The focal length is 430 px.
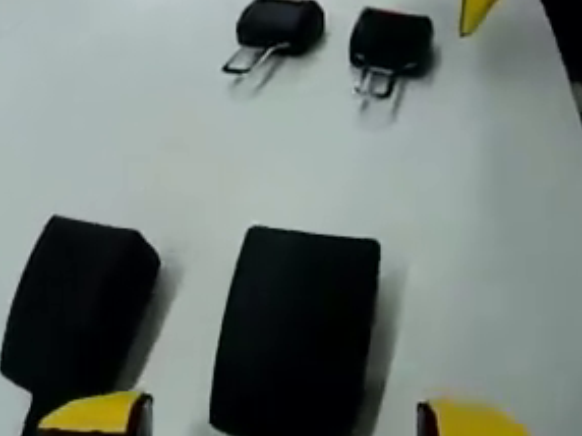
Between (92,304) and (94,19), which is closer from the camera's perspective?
(92,304)

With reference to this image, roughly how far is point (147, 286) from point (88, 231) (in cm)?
3.3

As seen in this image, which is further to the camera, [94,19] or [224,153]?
[94,19]

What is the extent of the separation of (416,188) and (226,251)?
94mm

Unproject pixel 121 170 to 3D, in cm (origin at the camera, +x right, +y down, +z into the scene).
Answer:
(-9.3, -2.6, 22.3)

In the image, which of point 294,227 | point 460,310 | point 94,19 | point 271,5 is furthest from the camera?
point 94,19

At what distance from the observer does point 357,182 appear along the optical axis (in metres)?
0.21

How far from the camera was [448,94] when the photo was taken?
9.60 inches

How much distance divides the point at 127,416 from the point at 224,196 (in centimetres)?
13.2

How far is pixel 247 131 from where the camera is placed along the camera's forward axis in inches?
9.20

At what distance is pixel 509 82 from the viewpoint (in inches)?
9.84

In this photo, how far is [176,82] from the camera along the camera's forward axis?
10.54 inches

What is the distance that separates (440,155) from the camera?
21.4cm

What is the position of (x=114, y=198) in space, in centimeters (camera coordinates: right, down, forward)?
(-9.2, -0.9, 21.2)

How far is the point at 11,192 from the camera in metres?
0.22

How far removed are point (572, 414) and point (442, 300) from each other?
7.6 centimetres

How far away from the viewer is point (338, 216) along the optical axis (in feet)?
0.64

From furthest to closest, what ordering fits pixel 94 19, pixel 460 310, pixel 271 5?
pixel 94 19
pixel 271 5
pixel 460 310

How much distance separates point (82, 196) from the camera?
214mm

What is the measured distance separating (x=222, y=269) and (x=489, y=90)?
19.6cm

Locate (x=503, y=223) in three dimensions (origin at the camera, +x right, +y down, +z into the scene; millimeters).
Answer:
(101, 4, 187)

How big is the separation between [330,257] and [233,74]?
0.17 meters

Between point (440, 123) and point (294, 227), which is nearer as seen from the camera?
point (294, 227)
